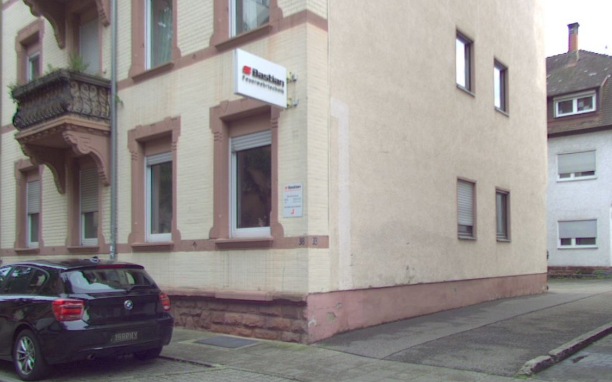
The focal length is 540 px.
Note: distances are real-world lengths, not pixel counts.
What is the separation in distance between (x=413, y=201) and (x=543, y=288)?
8.09m

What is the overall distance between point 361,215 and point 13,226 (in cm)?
1059

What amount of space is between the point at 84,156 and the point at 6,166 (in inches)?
157

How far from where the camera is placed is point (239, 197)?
977 centimetres

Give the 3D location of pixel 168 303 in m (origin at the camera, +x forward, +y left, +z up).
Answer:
(7.37, 1.85, -1.49)

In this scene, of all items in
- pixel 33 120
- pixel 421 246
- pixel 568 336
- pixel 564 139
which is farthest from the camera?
pixel 564 139

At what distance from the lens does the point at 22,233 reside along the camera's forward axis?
14864mm

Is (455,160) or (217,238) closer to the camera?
(217,238)

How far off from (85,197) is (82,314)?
726cm

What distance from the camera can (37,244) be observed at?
1458cm

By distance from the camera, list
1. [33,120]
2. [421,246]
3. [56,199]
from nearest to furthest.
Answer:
[421,246] → [33,120] → [56,199]

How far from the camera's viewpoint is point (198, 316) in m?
9.54

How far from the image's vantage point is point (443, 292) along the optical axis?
36.5ft

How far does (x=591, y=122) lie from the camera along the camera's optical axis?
89.3 ft

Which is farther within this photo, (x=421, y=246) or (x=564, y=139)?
(x=564, y=139)

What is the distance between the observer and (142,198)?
11250 mm

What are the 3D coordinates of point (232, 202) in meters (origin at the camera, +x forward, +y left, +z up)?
(9.54, 1.28, -0.22)

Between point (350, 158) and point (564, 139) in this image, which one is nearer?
point (350, 158)

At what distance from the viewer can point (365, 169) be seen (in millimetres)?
9263

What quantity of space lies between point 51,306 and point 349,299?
14.3 feet

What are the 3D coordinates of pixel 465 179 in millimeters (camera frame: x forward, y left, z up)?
(12344, -3672, 264)

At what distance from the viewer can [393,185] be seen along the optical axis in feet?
32.7

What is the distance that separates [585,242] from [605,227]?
1387mm
